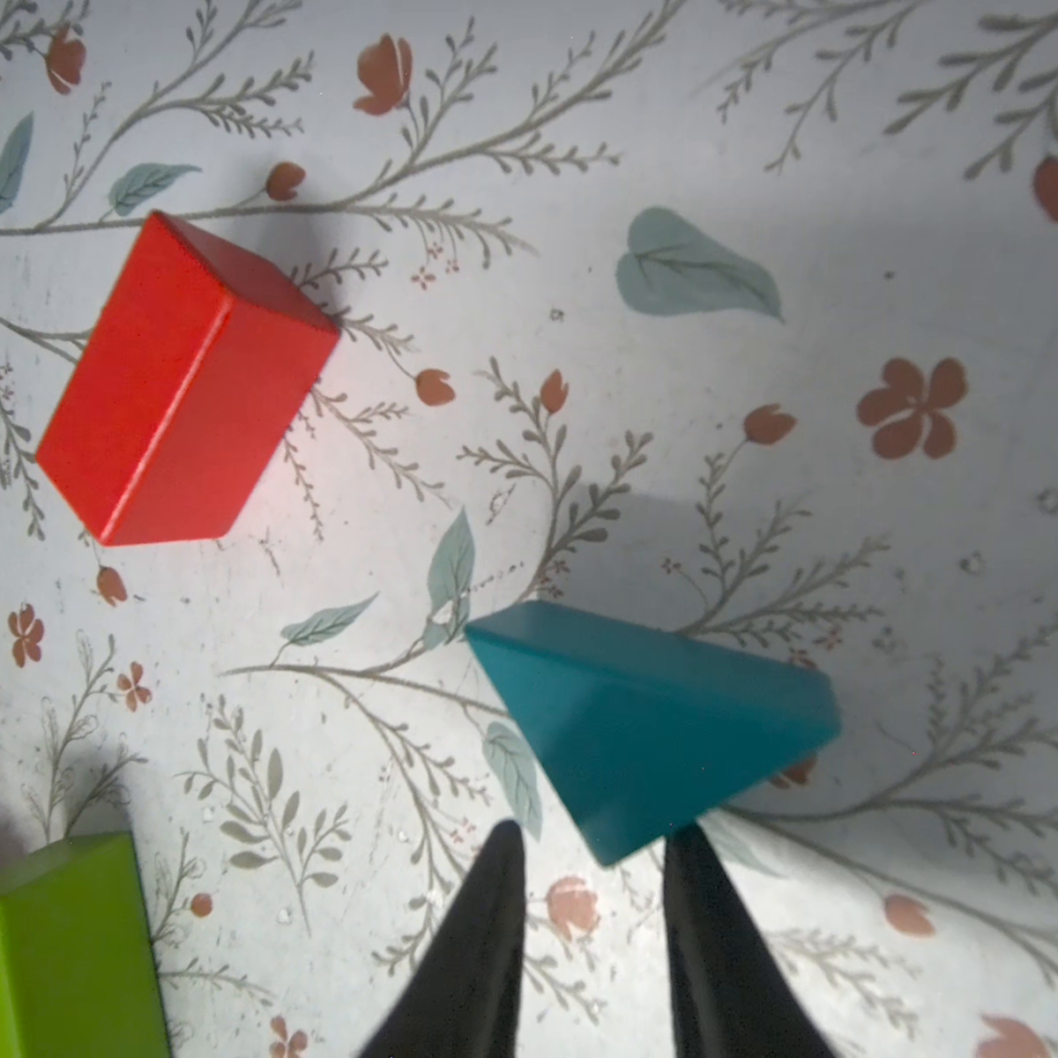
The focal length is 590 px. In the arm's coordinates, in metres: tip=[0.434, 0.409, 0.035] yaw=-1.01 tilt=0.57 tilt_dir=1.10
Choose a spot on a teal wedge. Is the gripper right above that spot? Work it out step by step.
Teal wedge: pixel (650, 731)
Spot straight below the gripper: (604, 857)
Error right in the picture ~ 0.010 m
Error up in the picture ~ 0.022 m
Picture right, in the arm's axes = (cos(yaw), sin(yaw)) = (cos(-1.01), sin(-1.01)) = (0.532, -0.847)
Picture up, in the arm's axes = (-sin(yaw), cos(yaw)) = (0.847, 0.532)
Move = error right * picture right + error up * picture up = 0.010 * (0.532, -0.847) + 0.022 * (0.847, 0.532) = (0.024, 0.003) m
Target = tip + move = (0.434, 0.409) + (0.024, 0.003) = (0.458, 0.412) m
Distance to move = sqrt(0.024**2 + 0.003**2) = 0.024 m
Lined up (within 0.02 m)? 0.024 >= 0.02, so no
